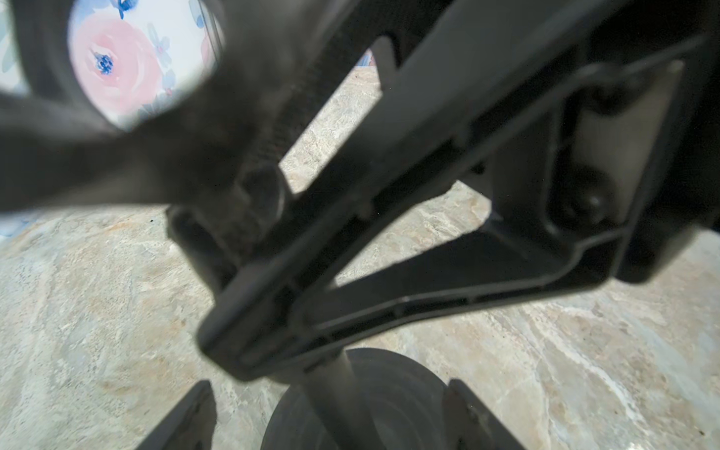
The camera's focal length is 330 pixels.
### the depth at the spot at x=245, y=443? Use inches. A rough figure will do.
7in.

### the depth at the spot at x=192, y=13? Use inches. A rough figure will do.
22in.

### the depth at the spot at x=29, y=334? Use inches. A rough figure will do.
9in.

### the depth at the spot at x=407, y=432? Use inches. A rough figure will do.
7in.

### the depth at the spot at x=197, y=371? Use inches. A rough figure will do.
8in.

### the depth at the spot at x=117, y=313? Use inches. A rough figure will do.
10in.

